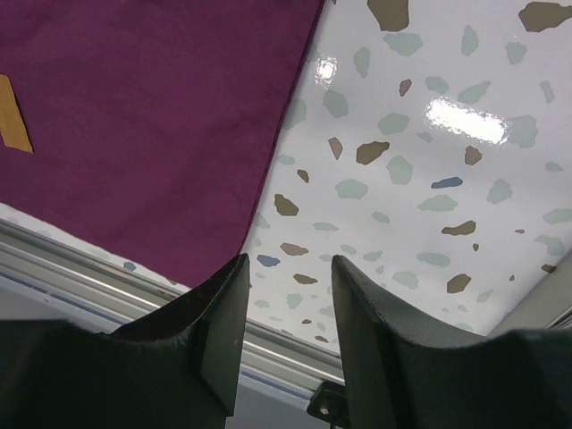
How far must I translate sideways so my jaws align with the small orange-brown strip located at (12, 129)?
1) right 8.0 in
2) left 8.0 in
2) left 8.0 in

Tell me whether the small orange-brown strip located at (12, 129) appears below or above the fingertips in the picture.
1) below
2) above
2) above

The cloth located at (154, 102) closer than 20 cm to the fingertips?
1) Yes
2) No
1) Yes

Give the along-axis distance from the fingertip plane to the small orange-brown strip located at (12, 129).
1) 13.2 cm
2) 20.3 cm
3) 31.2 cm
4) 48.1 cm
1) 13.2 cm

